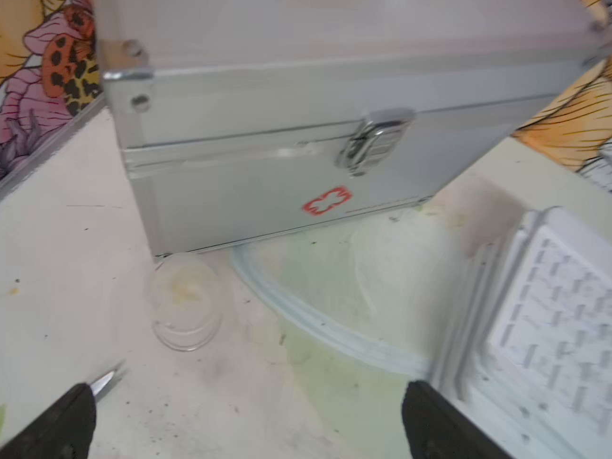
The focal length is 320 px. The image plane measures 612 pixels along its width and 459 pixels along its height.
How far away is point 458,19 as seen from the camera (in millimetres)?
153

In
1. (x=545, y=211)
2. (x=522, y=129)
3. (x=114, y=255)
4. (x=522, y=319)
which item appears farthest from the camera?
(x=522, y=129)

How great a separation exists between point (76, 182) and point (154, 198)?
12.5 cm

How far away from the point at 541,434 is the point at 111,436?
0.25 m

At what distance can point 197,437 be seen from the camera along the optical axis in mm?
186

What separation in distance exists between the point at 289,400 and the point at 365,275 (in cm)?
10.7

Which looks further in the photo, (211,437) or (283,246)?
(283,246)

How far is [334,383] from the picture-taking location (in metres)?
0.23

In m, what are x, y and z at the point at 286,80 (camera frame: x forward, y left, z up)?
(0.115, 0.008, 0.051)

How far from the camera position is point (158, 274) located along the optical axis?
21.3cm

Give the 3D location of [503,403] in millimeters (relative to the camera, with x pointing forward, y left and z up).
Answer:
(213, -114, -96)

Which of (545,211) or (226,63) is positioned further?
(545,211)

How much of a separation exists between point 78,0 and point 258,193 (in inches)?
9.37

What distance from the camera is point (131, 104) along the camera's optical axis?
99mm

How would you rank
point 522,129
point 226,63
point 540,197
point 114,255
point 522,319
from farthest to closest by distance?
point 522,129 → point 540,197 → point 522,319 → point 114,255 → point 226,63

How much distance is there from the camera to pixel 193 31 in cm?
10.5

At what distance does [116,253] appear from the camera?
209 mm

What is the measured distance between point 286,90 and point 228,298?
0.15 metres

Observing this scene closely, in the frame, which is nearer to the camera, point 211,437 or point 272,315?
point 211,437

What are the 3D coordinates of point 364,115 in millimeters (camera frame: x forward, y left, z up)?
(150, -25, 49)

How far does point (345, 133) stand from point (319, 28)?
0.05m

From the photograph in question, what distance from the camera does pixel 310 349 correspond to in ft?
0.75

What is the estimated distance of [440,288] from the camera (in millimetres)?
288
